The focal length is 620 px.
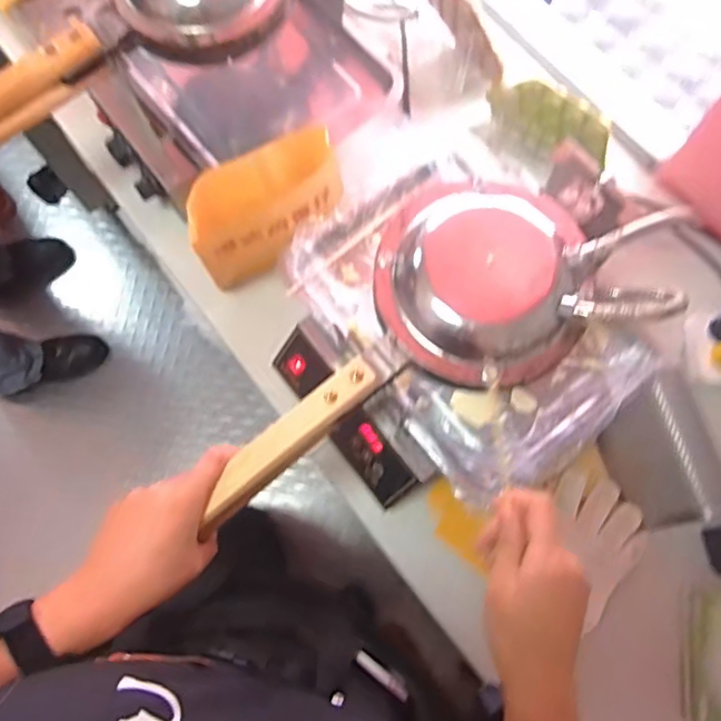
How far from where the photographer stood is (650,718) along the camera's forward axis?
677 mm

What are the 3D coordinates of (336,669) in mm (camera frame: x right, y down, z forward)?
(-19, 242, 488)

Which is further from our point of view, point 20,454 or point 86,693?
point 20,454

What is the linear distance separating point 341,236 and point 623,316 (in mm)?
318

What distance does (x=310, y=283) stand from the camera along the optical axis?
678mm

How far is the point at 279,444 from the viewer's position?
19.92 inches

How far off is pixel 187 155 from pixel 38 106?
17.0 centimetres

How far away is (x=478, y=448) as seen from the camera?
626mm

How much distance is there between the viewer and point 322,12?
775 millimetres

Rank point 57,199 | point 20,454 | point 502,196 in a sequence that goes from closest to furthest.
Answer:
1. point 502,196
2. point 20,454
3. point 57,199

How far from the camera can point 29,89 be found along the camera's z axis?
62.0 centimetres

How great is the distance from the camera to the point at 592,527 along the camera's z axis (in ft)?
2.29

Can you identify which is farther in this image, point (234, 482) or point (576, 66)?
point (576, 66)

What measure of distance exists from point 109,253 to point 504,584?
4.974 ft

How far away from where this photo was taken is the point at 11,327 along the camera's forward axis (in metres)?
1.60

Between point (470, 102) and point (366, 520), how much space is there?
1.885ft

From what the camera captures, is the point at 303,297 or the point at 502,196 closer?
the point at 502,196

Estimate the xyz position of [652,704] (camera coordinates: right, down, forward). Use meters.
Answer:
(0.319, 0.376, 0.681)

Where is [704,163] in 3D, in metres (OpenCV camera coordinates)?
(0.425, -0.243, 0.768)

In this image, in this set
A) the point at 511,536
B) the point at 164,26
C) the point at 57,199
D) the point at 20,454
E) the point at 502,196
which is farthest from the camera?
the point at 57,199

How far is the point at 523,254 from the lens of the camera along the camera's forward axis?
53.7 centimetres

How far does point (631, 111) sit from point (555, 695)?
0.92 meters

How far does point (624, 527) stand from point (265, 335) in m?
0.48
